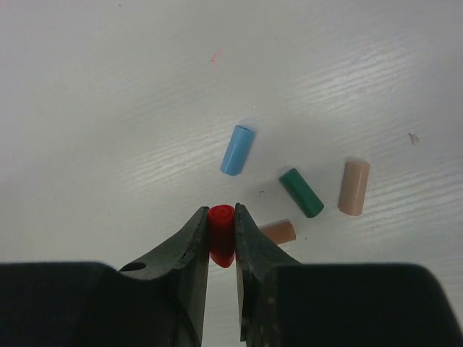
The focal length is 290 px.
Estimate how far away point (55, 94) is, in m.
0.210
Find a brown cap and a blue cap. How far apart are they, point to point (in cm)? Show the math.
Brown cap: at (356, 171), depth ~ 16.1 cm
Blue cap: at (240, 144), depth ~ 17.4 cm
Gap in the image plane ~ 6.7 cm
Depth gap = 17.4 - 16.1 = 1.3 cm
Total distance = sqrt(gap in the image plane**2 + depth gap**2) = sqrt(6.7**2 + 1.3**2) = 6.8 cm
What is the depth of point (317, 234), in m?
0.178
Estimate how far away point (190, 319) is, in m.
0.073
